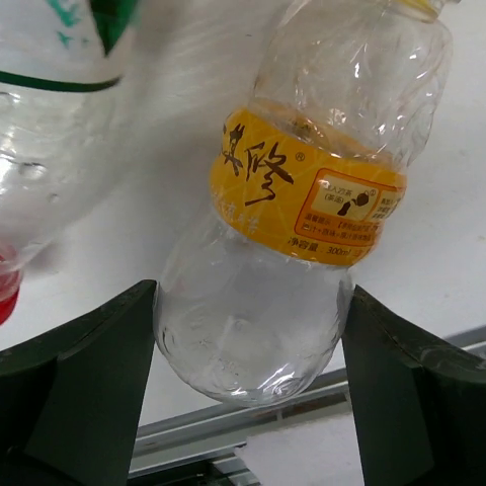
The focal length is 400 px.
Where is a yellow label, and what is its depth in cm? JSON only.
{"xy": [302, 192], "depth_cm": 9.7}
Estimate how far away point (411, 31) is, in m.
0.111
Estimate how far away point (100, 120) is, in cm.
9.7
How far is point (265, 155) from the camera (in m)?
0.099
